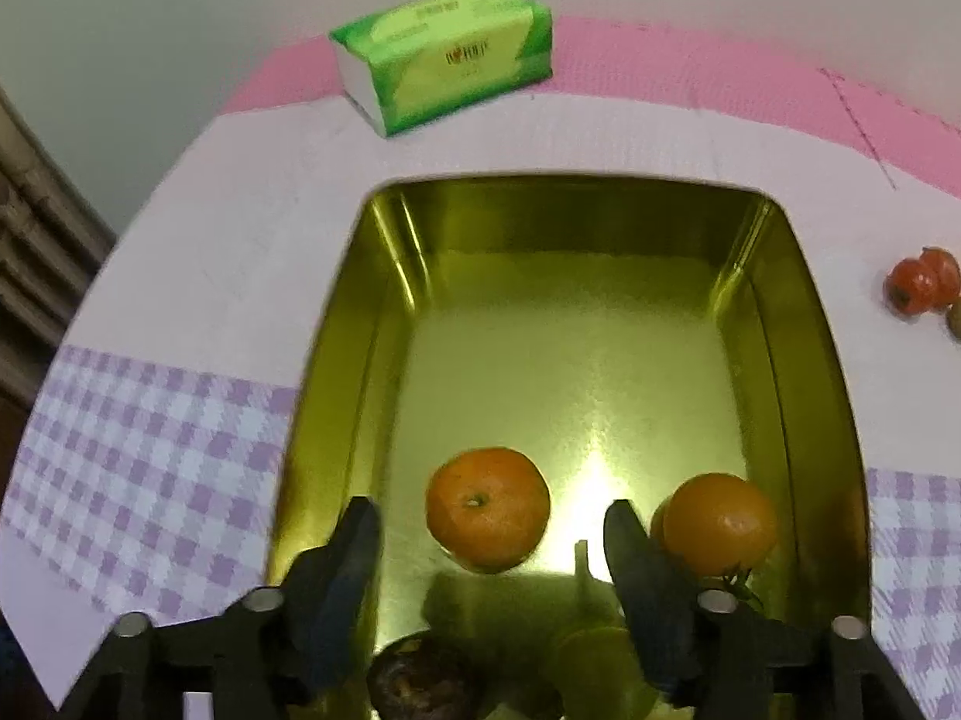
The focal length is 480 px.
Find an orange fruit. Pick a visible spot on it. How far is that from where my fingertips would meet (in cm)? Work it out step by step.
Where the fingertips would meet: at (487, 506), depth ≈ 13.1 cm
Orange fruit: at (487, 502), depth ≈ 13.8 cm
Ahead = object depth - fingertip depth = 13.8 - 13.1 = 0.7 cm
Right of the fingertips ≈ 0.0 cm
Down from the fingertips ≈ 0.1 cm
Distance = √(ahead² + right² + down²) = √(0.7² + 0.0² + 0.1²) = 0.7 cm
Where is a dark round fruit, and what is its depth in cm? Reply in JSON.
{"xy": [427, 690], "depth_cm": 11.8}
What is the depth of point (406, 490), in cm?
17.2
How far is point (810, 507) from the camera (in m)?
0.138
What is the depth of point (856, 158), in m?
0.241
